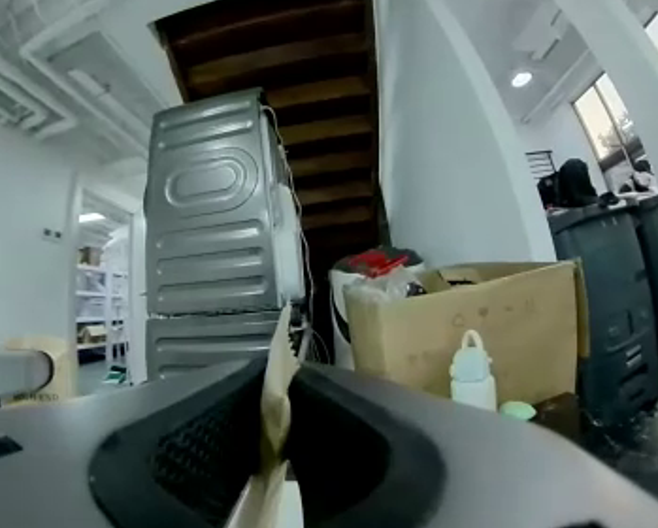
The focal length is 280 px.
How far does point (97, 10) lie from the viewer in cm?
74.3

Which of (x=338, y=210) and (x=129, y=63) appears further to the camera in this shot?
(x=338, y=210)

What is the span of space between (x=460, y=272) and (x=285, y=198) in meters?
0.73

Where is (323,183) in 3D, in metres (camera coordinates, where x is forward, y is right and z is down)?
(2.268, -0.037, -0.648)

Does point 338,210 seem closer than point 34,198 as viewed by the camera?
No

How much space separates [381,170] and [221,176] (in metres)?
1.55

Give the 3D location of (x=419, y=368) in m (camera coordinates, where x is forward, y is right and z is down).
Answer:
(0.600, 0.192, 0.221)

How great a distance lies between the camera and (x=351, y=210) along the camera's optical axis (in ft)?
8.28

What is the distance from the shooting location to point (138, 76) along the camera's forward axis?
4.227 feet

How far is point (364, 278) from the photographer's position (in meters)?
0.95

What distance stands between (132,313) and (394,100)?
9.905ft

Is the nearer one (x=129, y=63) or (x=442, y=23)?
(x=442, y=23)

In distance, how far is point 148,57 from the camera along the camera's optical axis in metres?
1.18

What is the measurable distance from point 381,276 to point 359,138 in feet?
4.65

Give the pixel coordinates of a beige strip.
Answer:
[268,453]

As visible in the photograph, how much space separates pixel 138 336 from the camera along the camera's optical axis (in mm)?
2483

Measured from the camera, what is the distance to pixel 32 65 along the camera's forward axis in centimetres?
86.4

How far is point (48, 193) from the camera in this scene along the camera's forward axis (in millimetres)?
1496
